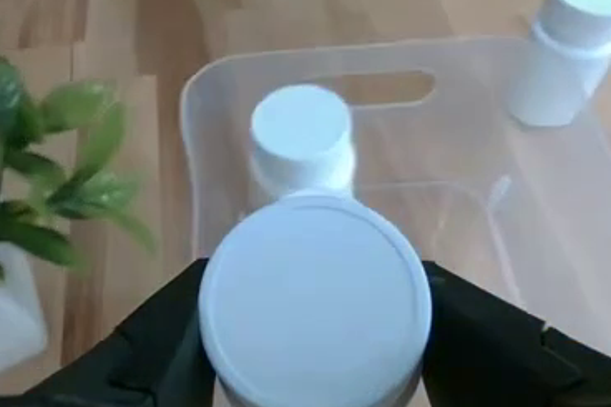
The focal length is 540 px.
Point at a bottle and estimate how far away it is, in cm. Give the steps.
Position in the image: (591, 4)
Edges: (531, 27), (610, 65)
Span in the image = √((610 − 531)² + (65 − 27)²) = 88 px
Real span ≈ 3.9 cm
Distance from the camera = focal length × real span ÷ span in the image = 540 × 3.9 ÷ 88 = 23.9 cm
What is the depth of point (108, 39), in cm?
34.3
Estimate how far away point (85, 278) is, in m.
0.247
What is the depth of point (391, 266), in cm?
8.4
